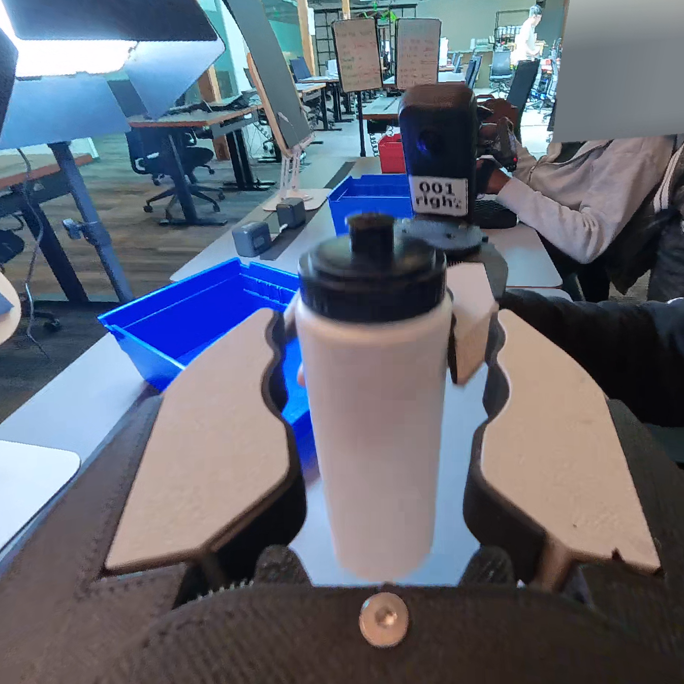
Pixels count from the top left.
estimated depth of the surface at (90, 505) (metres)	0.07
sensor-to-surface at (676, 377) distance (metres)	0.37
the surface at (198, 524) z-depth (metres)	0.07
distance from the surface at (90, 505) to the surface at (198, 524) (metres)	0.02
the surface at (683, 211)/the surface at (29, 509) farther from lens	surface at (683, 211)
the surface at (224, 328)-the surface at (674, 286) closer to camera	surface at (224, 328)
